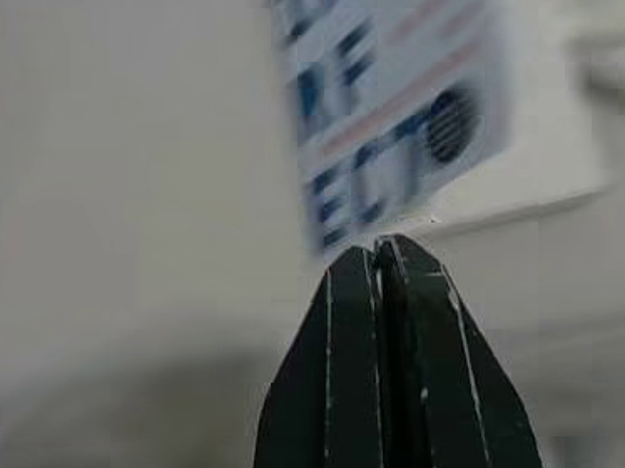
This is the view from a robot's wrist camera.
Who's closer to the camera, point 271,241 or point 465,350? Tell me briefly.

From the camera's viewpoint, the closer of point 271,241 and point 465,350 is point 465,350.

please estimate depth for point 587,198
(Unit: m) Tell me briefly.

Along the camera's viewing axis, point 587,198 is 0.342 m out.

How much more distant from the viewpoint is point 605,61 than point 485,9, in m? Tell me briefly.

The camera's distance to point 605,61 is greater than its distance to point 485,9 by 0.074 m.

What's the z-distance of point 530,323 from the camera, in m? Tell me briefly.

Point 530,323 lies at roughly 0.337 m from the camera.

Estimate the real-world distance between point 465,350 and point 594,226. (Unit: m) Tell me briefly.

The Euclidean distance from point 465,350 to point 594,226 measures 0.287 m.

